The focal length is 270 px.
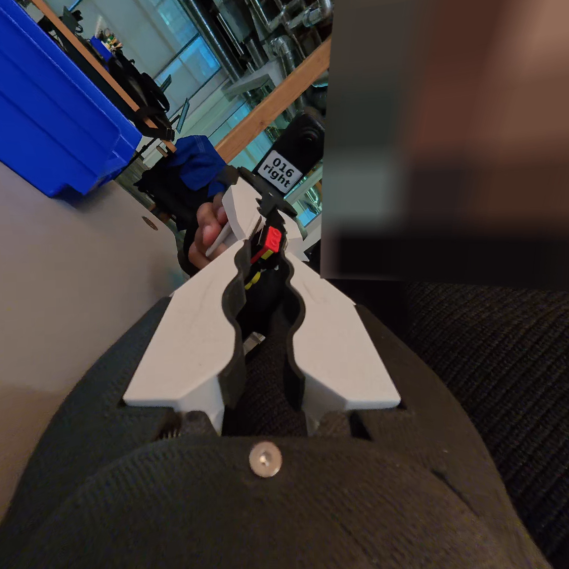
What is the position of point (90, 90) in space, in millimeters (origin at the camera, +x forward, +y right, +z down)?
(366, -282, -282)

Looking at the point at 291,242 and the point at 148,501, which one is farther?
the point at 291,242

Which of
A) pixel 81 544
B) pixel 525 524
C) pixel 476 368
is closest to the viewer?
pixel 81 544

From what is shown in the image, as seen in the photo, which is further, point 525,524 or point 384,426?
point 525,524

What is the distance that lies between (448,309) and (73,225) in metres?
0.352

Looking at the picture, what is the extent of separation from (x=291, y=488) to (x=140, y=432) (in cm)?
3.3

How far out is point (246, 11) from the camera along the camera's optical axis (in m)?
3.794

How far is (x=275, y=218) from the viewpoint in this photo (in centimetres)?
22.4

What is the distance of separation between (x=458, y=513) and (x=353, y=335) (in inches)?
1.70

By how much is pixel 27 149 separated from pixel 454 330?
394 millimetres

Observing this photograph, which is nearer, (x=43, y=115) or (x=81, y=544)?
(x=81, y=544)

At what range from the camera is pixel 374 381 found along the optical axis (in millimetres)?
71

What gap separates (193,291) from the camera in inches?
3.84

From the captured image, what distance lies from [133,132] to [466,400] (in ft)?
1.722

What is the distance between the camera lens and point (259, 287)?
1.090 feet

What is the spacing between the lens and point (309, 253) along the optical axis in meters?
0.858

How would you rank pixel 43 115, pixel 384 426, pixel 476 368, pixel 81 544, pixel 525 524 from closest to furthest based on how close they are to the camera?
pixel 81 544 < pixel 384 426 < pixel 525 524 < pixel 476 368 < pixel 43 115

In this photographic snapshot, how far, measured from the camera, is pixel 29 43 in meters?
0.198

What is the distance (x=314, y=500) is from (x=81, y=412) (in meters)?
0.053

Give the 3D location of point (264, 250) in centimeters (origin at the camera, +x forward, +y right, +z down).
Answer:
(14.4, -1.1, -1.9)

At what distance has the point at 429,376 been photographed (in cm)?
7.3

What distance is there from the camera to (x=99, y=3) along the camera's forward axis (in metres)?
4.438

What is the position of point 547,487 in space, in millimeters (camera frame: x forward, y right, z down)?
(145, 128, 99)
